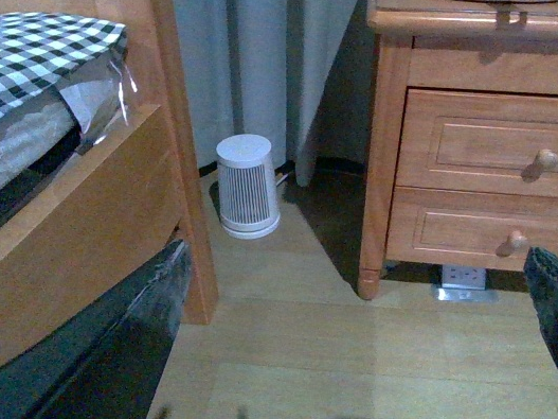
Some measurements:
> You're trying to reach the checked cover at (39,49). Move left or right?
left
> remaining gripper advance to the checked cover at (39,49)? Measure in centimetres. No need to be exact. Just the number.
27
